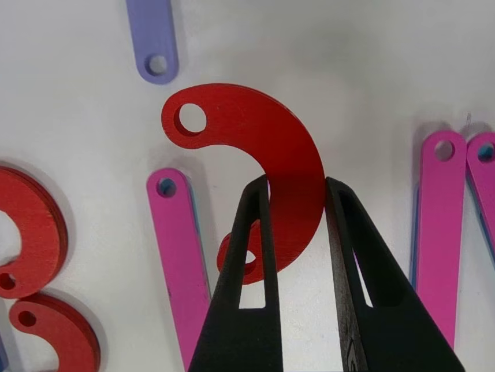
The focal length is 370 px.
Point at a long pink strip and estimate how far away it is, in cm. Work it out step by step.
Position in the image: (443, 172)
Edges: (416, 236), (460, 239)
Apparent size = √((460 − 416)² + (239 − 236)²) = 44 px
Real size ≈ 2.1 cm
Distance from the camera = focal length × real size / apparent size = 370 × 2.1 / 44 = 17.7 cm
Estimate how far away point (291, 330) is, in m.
0.205
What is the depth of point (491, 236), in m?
0.180
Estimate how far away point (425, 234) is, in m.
0.179
